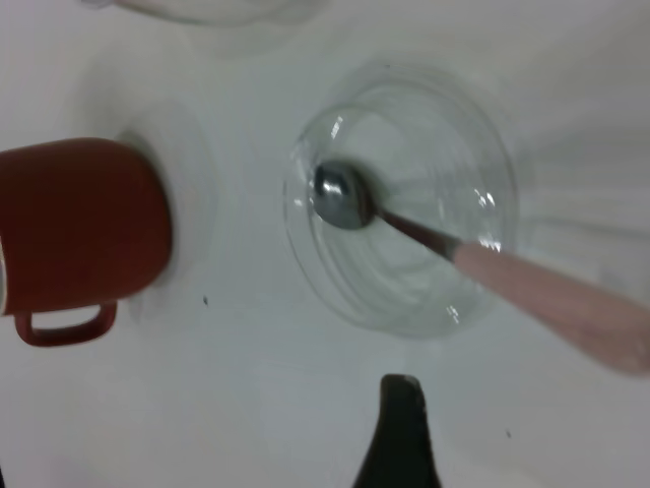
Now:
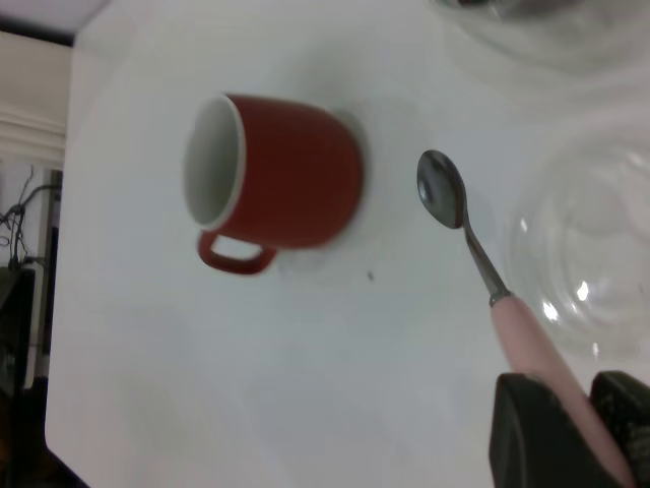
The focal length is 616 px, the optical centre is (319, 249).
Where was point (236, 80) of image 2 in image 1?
[36, 131]
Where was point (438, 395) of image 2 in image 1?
[301, 410]
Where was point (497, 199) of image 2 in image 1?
[279, 182]
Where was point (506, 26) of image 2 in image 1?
out of view
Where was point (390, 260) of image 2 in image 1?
[217, 278]
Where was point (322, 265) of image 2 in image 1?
[166, 302]
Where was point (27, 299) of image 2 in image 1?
out of view
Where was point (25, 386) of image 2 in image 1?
out of view
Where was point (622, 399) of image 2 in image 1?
on the gripper
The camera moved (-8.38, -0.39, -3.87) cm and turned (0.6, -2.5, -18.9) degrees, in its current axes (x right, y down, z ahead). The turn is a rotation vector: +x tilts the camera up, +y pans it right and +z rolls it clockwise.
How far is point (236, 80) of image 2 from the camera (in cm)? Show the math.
Match in image 1: (36, 131)
Lens distortion: small
Without the rotation = (36, 131) rotated by (-0.6, 2.5, 18.9) degrees = (119, 60)
Shift in x = 119 - 236 = -117 px
Pixels from centre = 119 - 319 = -200 px
Depth = (focal length × move right - pixels from centre × move ahead) / shift = (616 × (-8.38) - (-200) × (-3.87)) / (-117) = (-5162.08 - 774) / (-117) = -5936.08 / (-117) = 50.7 cm
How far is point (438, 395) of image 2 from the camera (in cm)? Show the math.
Match in image 1: (301, 410)
Lens distortion: small
Without the rotation = (301, 410) rotated by (-0.6, 2.5, 18.9) degrees = (275, 406)
Shift in x = 275 - 438 = -163 px
Pixels from centre = 275 - 319 = -44 px
Depth = (focal length × move right - pixels from centre × move ahead) / shift = (616 × (-8.38) - (-44) × (-3.87)) / (-163) = (-5162.08 - 170.28) / (-163) = -5332.36 / (-163) = 32.7 cm
